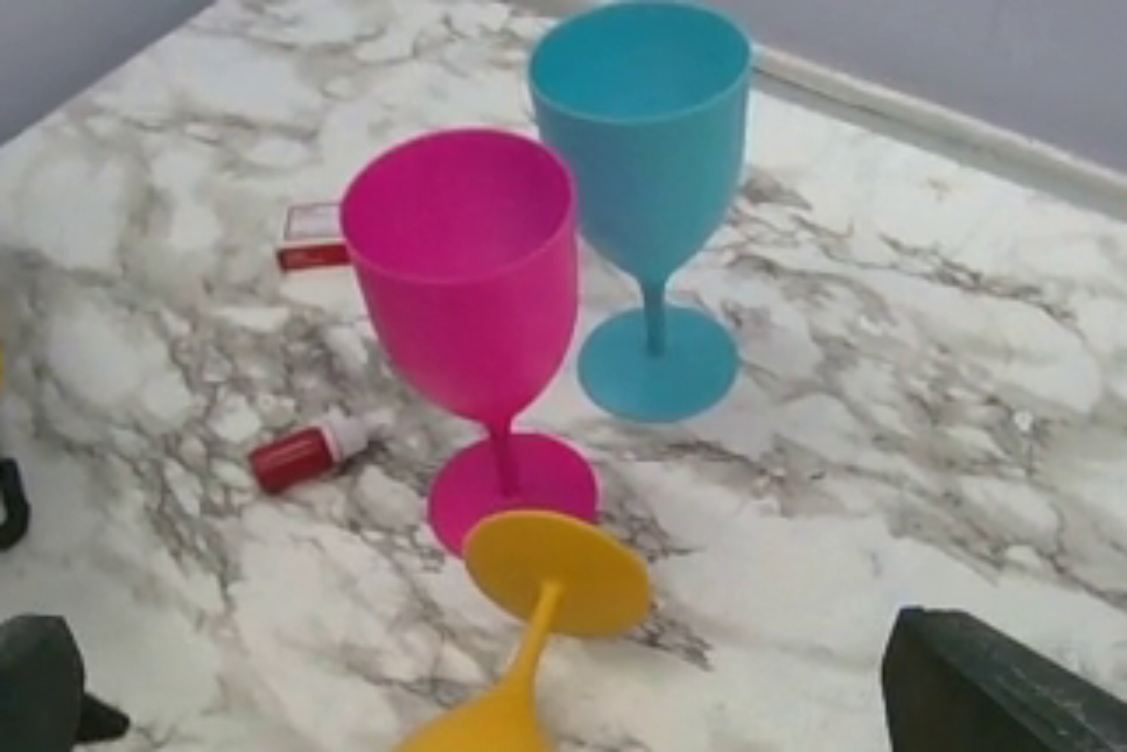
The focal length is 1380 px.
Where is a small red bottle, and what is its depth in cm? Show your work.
Location: (306, 452)
Edges: (253, 475), (380, 424)
Size in the image = sqrt((380 - 253)^2 + (475 - 424)^2) = 137 px
Real size ≈ 6.1 cm
Depth = focal length * real size / size in the image = 1380 * 6.1 / 137 = 61.4 cm
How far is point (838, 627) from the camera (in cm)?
54.4
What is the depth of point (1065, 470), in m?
0.582
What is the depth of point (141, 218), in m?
0.760
